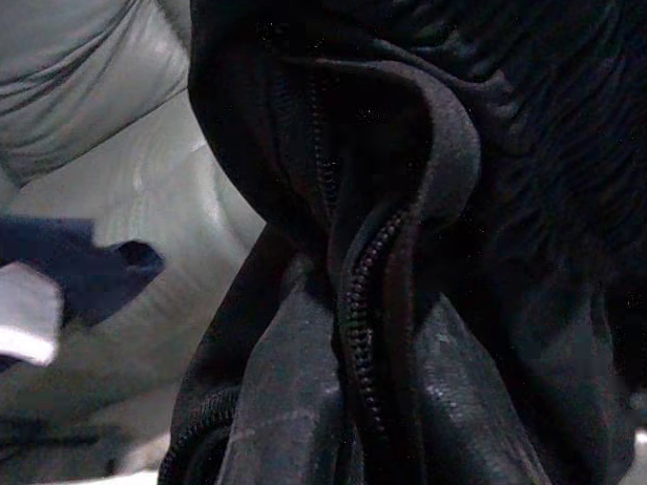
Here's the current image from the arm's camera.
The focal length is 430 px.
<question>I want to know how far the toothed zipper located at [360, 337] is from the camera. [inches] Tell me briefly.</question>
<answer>In camera coordinates, the toothed zipper located at [360, 337] has a depth of 2 in.</answer>
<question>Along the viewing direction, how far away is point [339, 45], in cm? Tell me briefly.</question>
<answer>Looking through the camera, point [339, 45] is about 7 cm away.</answer>
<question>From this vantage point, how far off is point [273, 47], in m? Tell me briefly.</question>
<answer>The camera is separated from point [273, 47] by 0.07 m.</answer>
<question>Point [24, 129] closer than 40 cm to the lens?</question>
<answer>No</answer>
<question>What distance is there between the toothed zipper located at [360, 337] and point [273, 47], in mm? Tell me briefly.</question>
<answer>The real-world distance between the toothed zipper located at [360, 337] and point [273, 47] is approximately 50 mm.</answer>
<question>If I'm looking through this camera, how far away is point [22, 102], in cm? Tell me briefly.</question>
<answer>Point [22, 102] appears at a camera distance of 83 cm.</answer>
